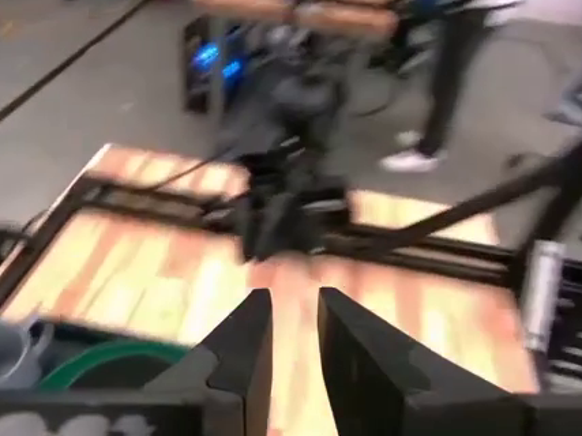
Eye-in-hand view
**Depth estimate for the point at (94, 307), please. Report lengths in centimetres.**
59.9 cm

**Depth estimate for the point at (71, 22), please. Report lengths in centimetres.**
361.8 cm

**Depth estimate for the point at (151, 6), please. Report lengths in centimetres.**
403.6 cm

**Depth estimate for the point at (563, 263), please. Report lengths in centimetres.**
75.8 cm

**Depth estimate for the point at (288, 334), please. Report lengths in centimetres.**
59.7 cm

**Depth estimate for the point at (90, 176), please. Report lengths in centimetres.**
79.8 cm

